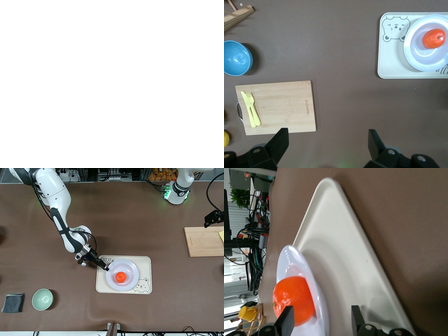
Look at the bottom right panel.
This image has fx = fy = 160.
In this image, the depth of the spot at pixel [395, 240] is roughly 5.1 in.
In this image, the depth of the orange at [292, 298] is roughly 8.5 in.
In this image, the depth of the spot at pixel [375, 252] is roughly 5.8 in.
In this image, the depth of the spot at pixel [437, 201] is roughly 4.0 in.
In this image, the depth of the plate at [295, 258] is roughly 9.3 in.
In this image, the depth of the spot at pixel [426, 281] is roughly 4.3 in.
